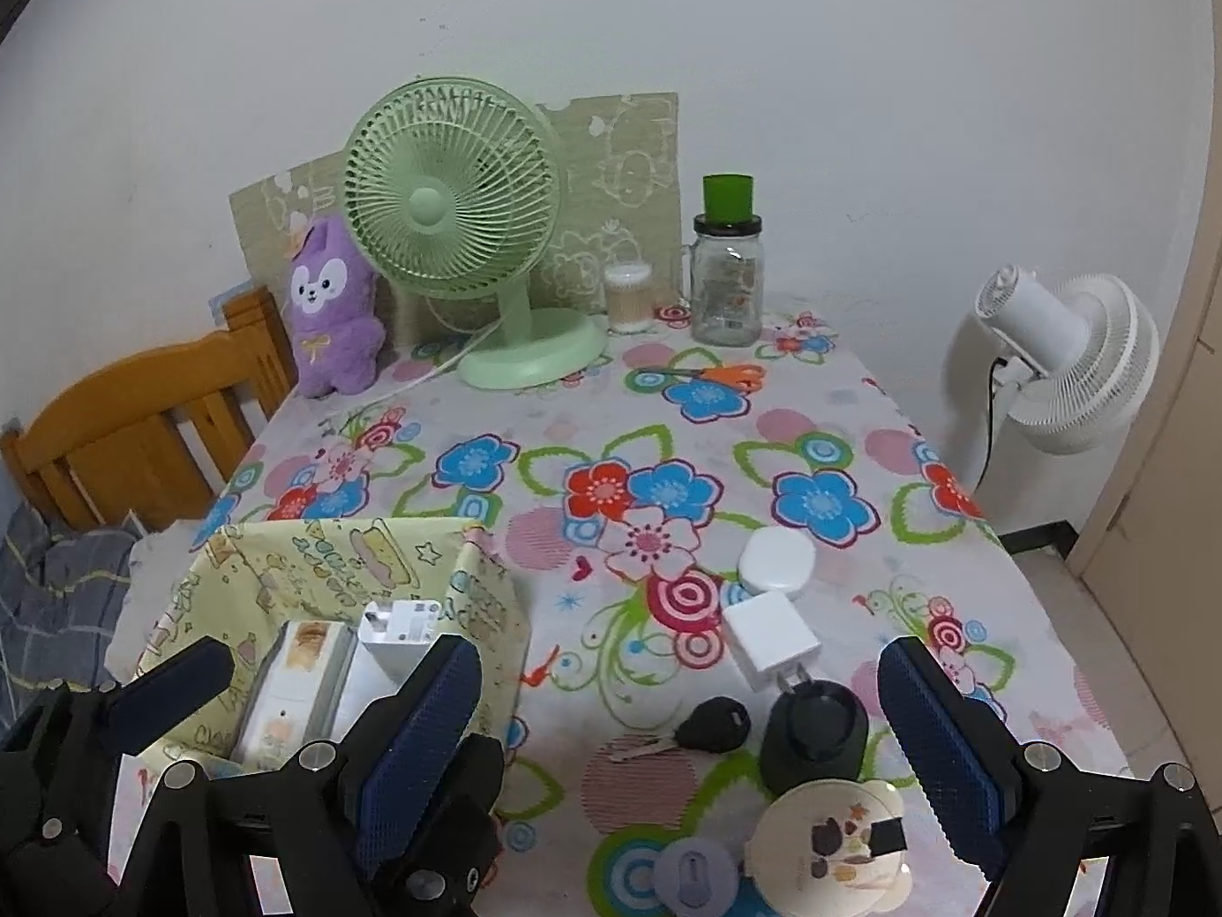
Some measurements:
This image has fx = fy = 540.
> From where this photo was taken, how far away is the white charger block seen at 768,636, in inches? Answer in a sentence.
The distance from the camera to the white charger block seen at 768,636 is 11 in.
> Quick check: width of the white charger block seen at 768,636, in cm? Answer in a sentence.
Side to side, the width of the white charger block seen at 768,636 is about 4 cm.
